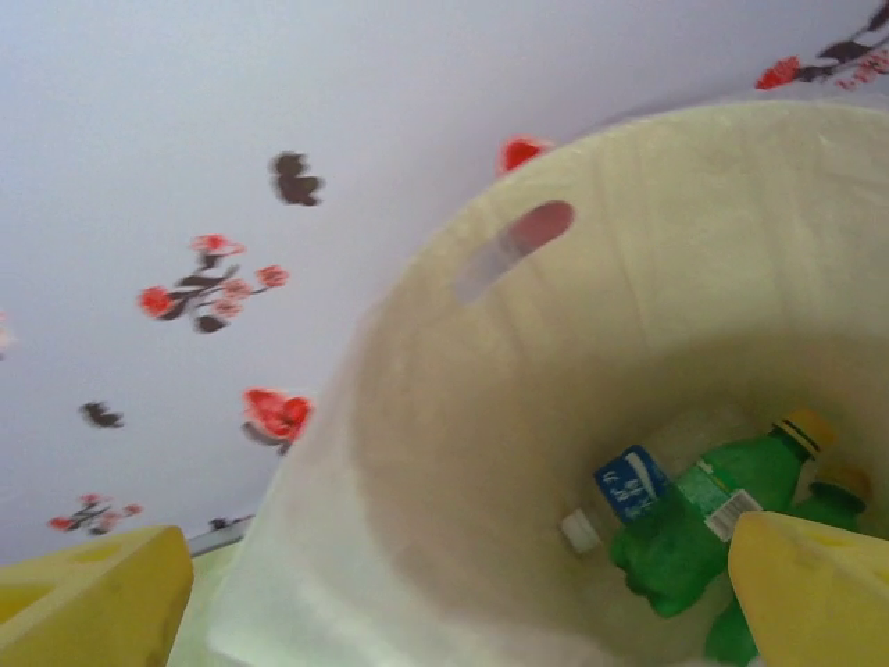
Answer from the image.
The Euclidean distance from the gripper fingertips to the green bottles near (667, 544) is thirty-one centimetres.
